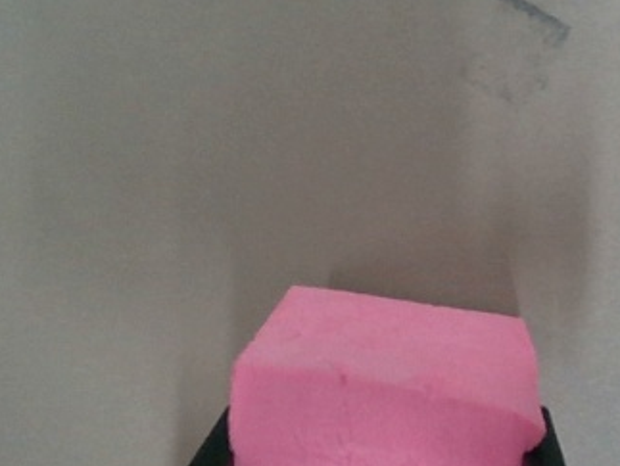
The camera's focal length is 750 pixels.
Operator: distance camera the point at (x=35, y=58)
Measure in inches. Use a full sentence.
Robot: The point at (x=35, y=58) is at a depth of 8.3 inches.
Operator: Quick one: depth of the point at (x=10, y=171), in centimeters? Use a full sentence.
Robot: Looking through the camera, the point at (x=10, y=171) is about 21.5 centimeters away.
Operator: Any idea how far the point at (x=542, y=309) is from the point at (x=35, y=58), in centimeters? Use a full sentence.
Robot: As the crow flies, the point at (x=542, y=309) to the point at (x=35, y=58) is 14.9 centimeters.
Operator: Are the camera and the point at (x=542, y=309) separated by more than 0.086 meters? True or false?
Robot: True
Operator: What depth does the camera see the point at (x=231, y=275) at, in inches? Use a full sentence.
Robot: Relative to the camera, the point at (x=231, y=275) sits at a depth of 8.0 inches.
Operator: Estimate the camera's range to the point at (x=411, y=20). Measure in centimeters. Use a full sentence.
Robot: The camera is separated from the point at (x=411, y=20) by 18.4 centimeters.
